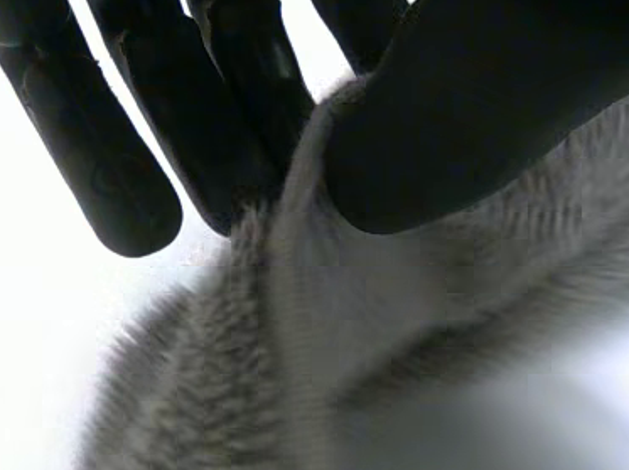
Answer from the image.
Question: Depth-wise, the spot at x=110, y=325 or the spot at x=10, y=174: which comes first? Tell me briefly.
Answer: It looks like the spot at x=110, y=325 is nearer.

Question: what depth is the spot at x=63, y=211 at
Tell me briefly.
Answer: Roughly 315mm from the viewpoint.

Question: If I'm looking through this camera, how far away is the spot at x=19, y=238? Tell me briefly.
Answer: Around 320mm.

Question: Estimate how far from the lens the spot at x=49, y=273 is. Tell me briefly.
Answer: 288mm.

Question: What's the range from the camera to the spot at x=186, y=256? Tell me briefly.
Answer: About 253mm.

